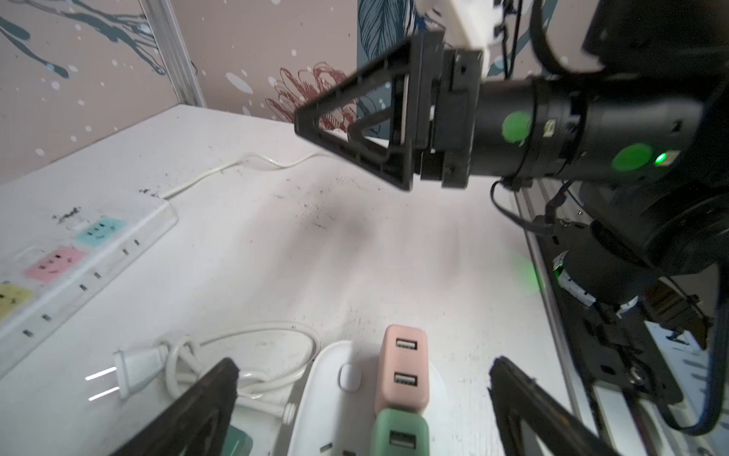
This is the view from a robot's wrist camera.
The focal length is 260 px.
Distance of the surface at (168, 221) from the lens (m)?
Measured from the camera, the surface at (168, 221) is 0.305 m away.
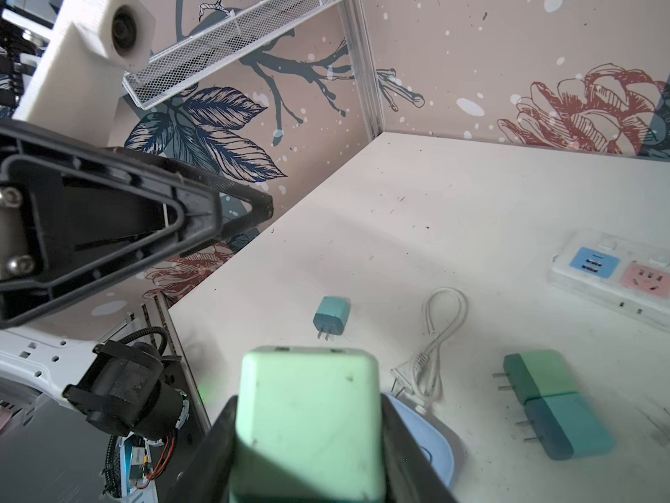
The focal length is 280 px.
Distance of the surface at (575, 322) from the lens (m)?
Measured from the camera, the surface at (575, 322) is 0.344 m away.
